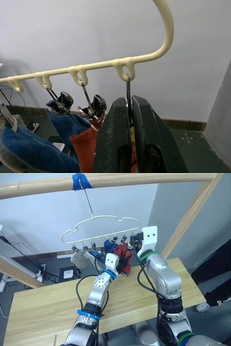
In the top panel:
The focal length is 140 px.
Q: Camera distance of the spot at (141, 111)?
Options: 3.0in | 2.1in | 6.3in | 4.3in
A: 3.0in
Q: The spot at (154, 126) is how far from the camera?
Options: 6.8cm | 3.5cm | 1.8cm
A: 6.8cm
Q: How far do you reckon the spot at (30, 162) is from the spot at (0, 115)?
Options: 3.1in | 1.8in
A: 3.1in
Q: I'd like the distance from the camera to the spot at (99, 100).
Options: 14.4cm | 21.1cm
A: 14.4cm
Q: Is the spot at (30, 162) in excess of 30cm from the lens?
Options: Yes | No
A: No
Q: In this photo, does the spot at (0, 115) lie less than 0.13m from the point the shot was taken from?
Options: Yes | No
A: No
